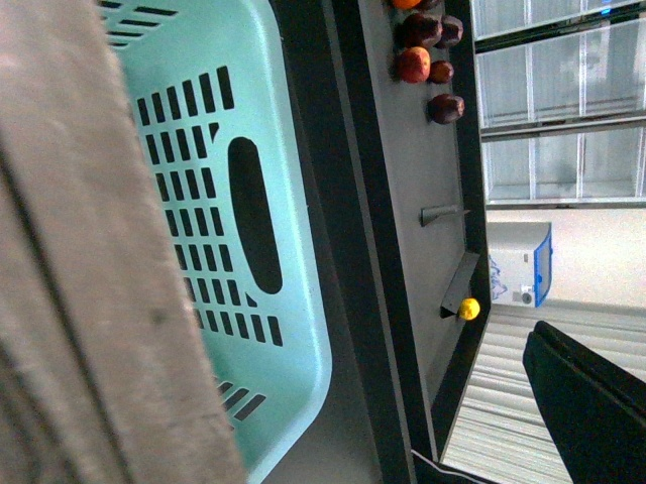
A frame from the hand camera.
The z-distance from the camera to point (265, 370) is 12.4 inches.
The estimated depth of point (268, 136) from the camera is 10.1 inches.
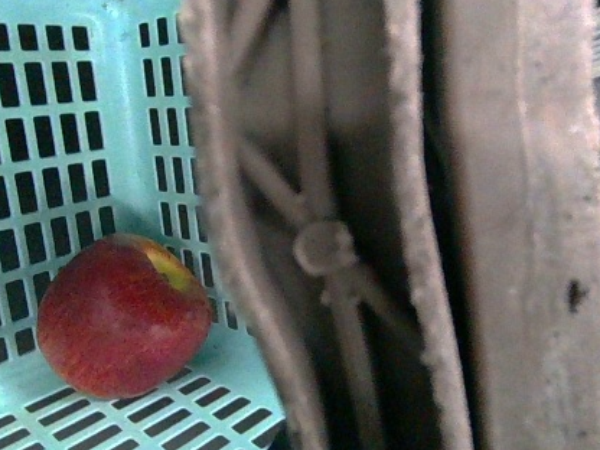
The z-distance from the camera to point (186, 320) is 11.7 inches.
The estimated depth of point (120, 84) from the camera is 13.0 inches.
